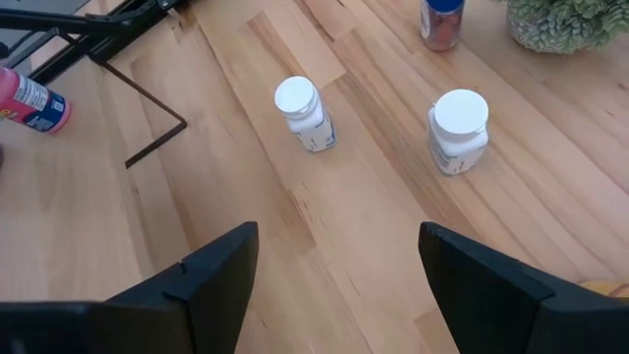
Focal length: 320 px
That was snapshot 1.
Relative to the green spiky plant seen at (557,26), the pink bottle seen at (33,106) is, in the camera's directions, 0.431 m left, 0.061 m down and 0.015 m forward.
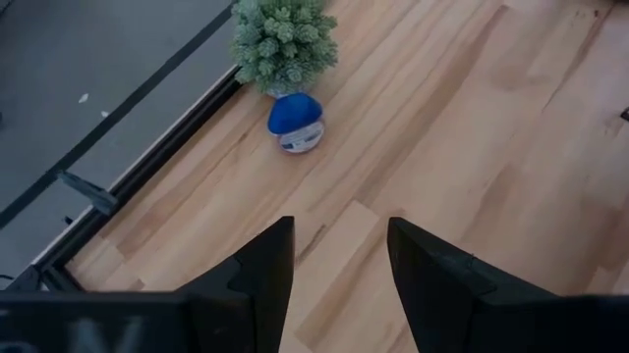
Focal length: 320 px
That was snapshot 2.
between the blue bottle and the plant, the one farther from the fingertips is the plant.
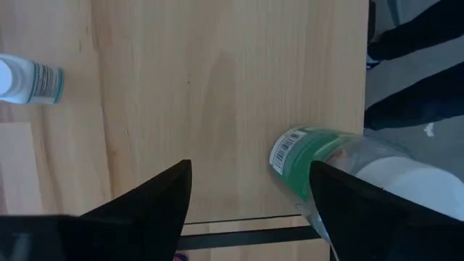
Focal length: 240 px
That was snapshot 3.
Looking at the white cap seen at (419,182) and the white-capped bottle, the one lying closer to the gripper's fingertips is the white cap.
